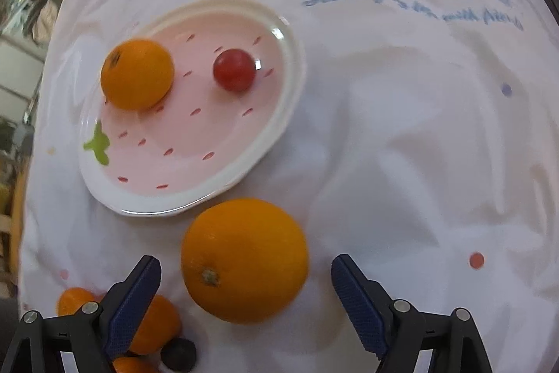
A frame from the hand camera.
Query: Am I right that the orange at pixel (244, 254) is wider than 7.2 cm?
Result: nope
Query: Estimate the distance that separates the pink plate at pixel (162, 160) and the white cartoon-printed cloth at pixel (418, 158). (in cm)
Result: 17
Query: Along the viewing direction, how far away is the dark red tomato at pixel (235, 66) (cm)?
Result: 14
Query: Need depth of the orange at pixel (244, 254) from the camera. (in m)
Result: 0.09
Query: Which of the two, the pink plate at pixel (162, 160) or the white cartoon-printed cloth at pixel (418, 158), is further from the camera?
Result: pink plate
